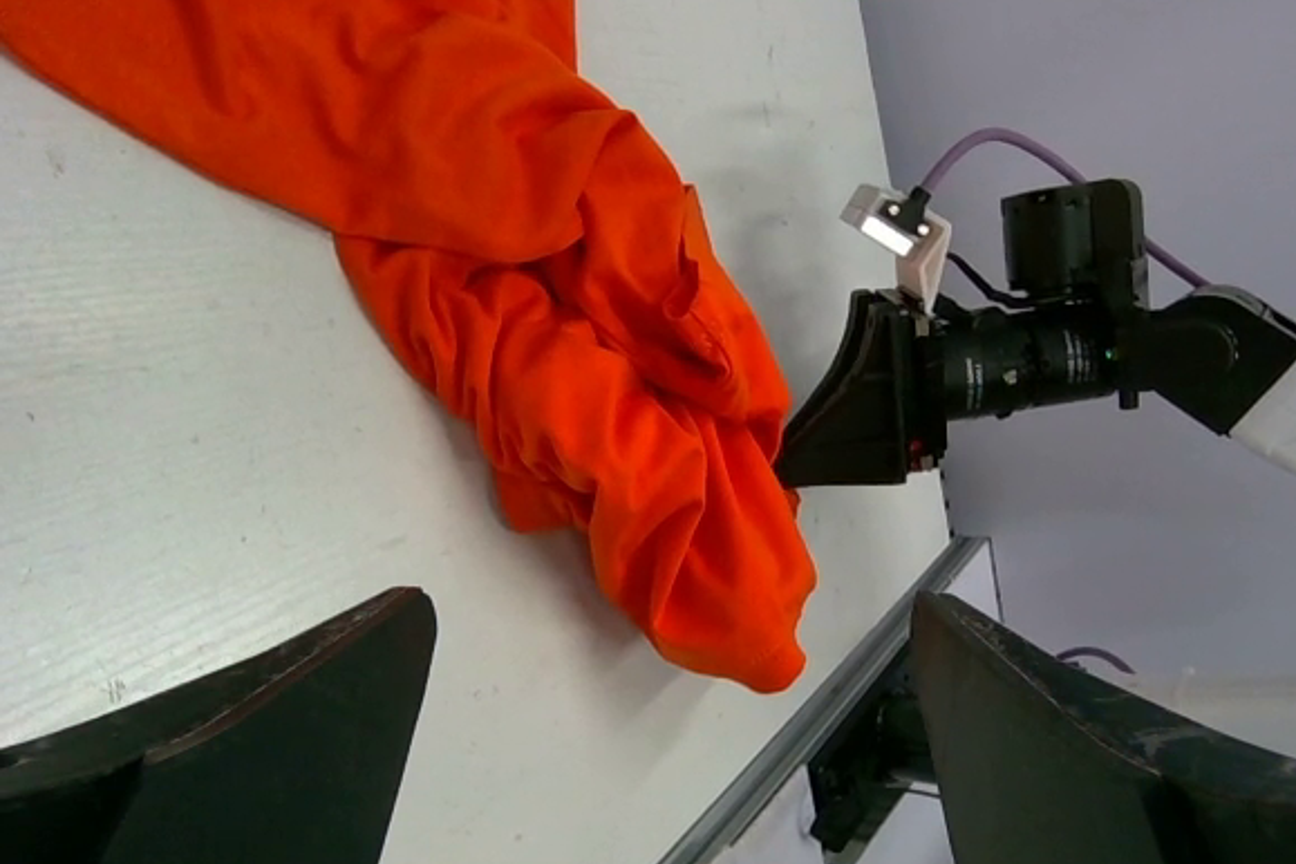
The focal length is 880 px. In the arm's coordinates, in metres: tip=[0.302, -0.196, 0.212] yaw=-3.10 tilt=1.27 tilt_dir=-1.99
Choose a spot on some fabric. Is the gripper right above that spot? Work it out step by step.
Fabric: pixel (524, 247)
Going straight down, the gripper lands at: (150, 620)
Gap right in the picture ≈ 0.106 m
Gap up in the picture ≈ 0.146 m
Picture right, in the arm's axes = (cos(yaw), sin(yaw)) = (cos(-3.10), sin(-3.10)) = (-0.999, -0.042)
Picture up, in the arm's axes = (-sin(yaw), cos(yaw)) = (0.042, -0.999)
Move = gap right × picture right + gap up × picture up = 0.106 × (-0.999, -0.042) + 0.146 × (0.042, -0.999) = (-0.100, -0.150) m
Goal = tip + move = (0.302, -0.196) + (-0.100, -0.150) = (0.202, -0.346) m
Length of the move = √((-0.100)² + (-0.150)²) = 0.180 m
Lined up (within 0.02 m)? 0.180 ≥ 0.02, so no
